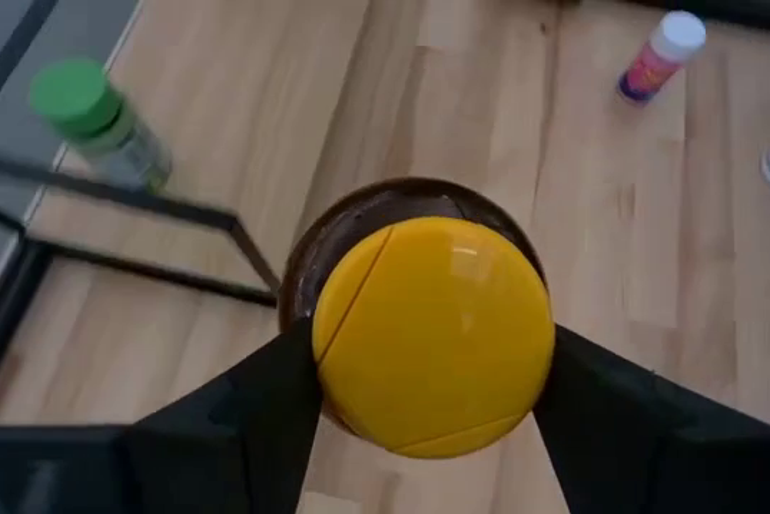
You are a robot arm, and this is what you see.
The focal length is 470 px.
> How much do the fingers need to go left or right to get in line with the amber bottle seen at (427, 330) (cm)? Return JSON. Use signs: + is right.
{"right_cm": -0.3}
> vertical offset of the amber bottle seen at (427, 330) from the tool axis in the gripper frame (cm)? Return JSON. Count down as positive.
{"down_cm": -1.5}
